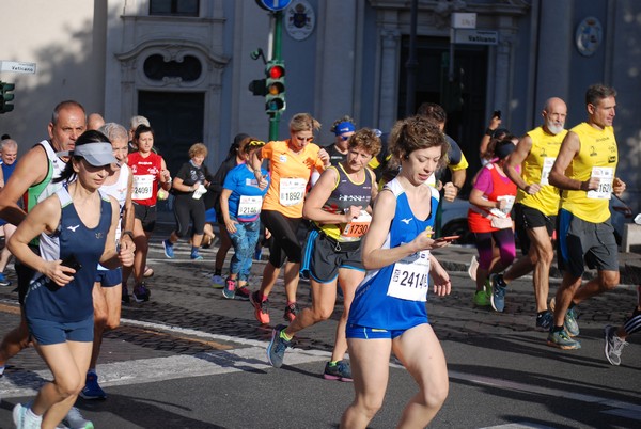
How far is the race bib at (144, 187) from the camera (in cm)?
1335.9
